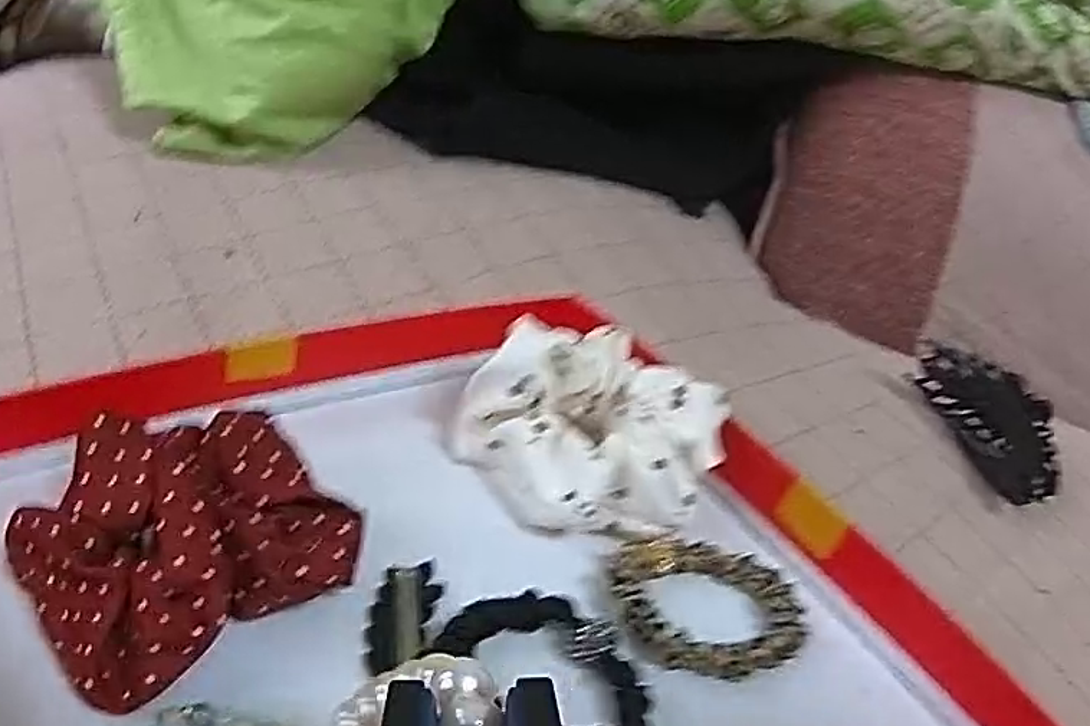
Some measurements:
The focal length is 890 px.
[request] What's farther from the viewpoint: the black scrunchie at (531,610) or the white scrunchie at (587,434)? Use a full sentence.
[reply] Looking at the black scrunchie at (531,610) and the white scrunchie at (587,434), the one further back is the white scrunchie.
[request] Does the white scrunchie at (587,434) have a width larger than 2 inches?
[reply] yes
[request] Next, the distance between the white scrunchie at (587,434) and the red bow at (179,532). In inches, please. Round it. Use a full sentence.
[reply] The actual distance between the white scrunchie at (587,434) and the red bow at (179,532) is close to 5 inches.
